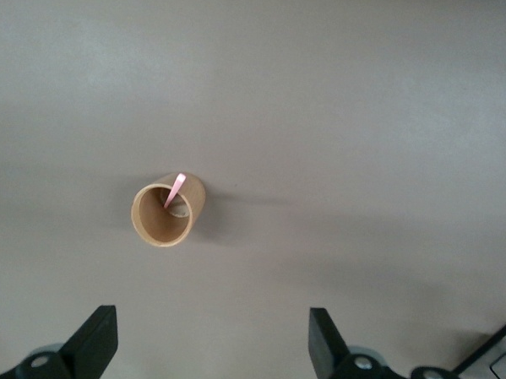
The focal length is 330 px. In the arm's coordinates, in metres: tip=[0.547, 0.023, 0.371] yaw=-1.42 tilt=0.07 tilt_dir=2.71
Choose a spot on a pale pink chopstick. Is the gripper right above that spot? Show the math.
Pale pink chopstick: at (180, 180)
Going straight down, the gripper lands at: (238, 192)
Offset right in the image ≈ -0.059 m
Offset up in the image ≈ 0.041 m
Image right, in the arm's axes = (cos(yaw), sin(yaw)) = (cos(-1.42), sin(-1.42)) = (0.150, -0.989)
Image up, in the arm's axes = (-sin(yaw), cos(yaw)) = (0.989, 0.150)
Move = offset right × image right + offset up × image up = -0.059 × (0.150, -0.989) + 0.041 × (0.989, 0.150) = (0.032, 0.065) m
Target = tip + move = (0.547, 0.023) + (0.032, 0.065) = (0.579, 0.088) m
Length of the move = √(0.032² + 0.065²) = 0.072 m
Lined up (within 0.02 m)? 0.072 ≥ 0.02, so no
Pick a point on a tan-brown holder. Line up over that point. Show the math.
Tan-brown holder: at (163, 228)
Going straight down, the gripper lands at: (238, 192)
Offset right in the image ≈ -0.105 m
Offset up in the image ≈ -0.039 m
Image right, in the arm's axes = (cos(yaw), sin(yaw)) = (cos(-1.42), sin(-1.42)) = (0.150, -0.989)
Image up, in the arm's axes = (-sin(yaw), cos(yaw)) = (0.989, 0.150)
Move = offset right × image right + offset up × image up = -0.105 × (0.150, -0.989) + (-0.039) × (0.989, 0.150) = (-0.054, 0.098) m
Target = tip + move = (0.547, 0.023) + (-0.054, 0.098) = (0.493, 0.121) m
Length of the move = √((-0.054)² + 0.098²) = 0.112 m
Lined up to begin with (within 0.02 m)? 0.112 ≥ 0.02, so no
